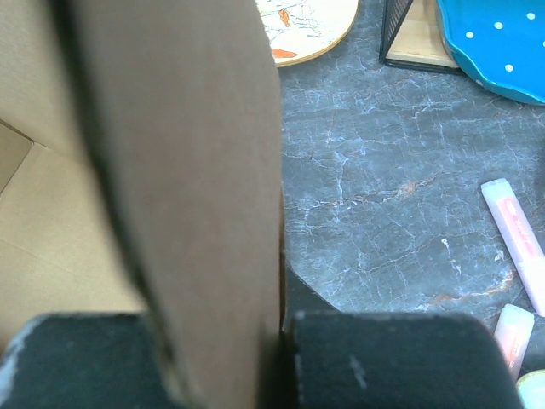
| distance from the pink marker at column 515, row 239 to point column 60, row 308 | 390 millimetres. |
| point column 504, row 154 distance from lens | 308 millimetres. |
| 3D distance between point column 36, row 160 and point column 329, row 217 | 281 millimetres. |
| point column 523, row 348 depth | 260 millimetres. |
